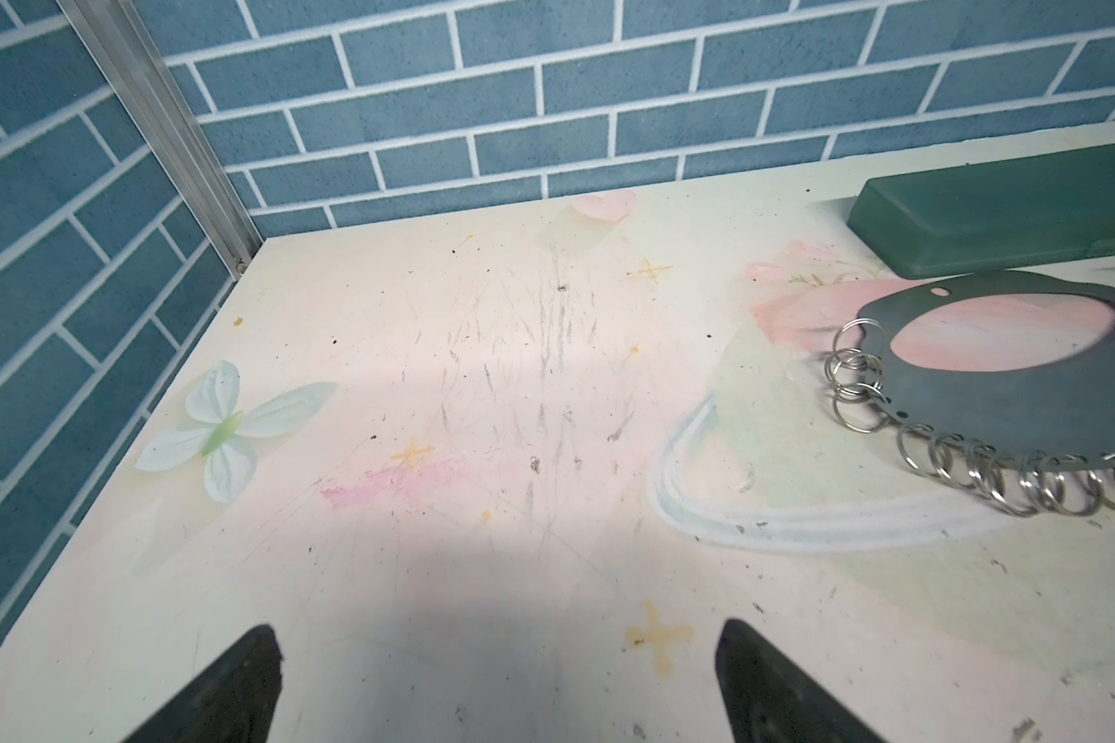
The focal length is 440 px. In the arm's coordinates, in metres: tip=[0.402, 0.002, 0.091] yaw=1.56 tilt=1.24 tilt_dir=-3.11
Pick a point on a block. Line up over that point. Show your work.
Block: pixel (999, 228)
Going straight down, the gripper lands at: (518, 723)
Offset right in the image ≈ 0.279 m
Offset up in the image ≈ 0.198 m
Image right, in the arm's axes = (cos(yaw), sin(yaw)) = (cos(1.56), sin(1.56)) = (0.011, 1.000)
Image up, in the arm's axes = (-sin(yaw), cos(yaw)) = (-1.000, 0.011)
Move = offset right × image right + offset up × image up = 0.279 × (0.011, 1.000) + 0.198 × (-1.000, 0.011) = (-0.195, 0.281) m
New position = tip + move = (0.402, 0.002) + (-0.195, 0.281) = (0.207, 0.283) m
Distance to move = √((-0.195)² + 0.281²) = 0.342 m
Lined up to begin with (within 0.02 m)? 0.342 ≥ 0.02, so no
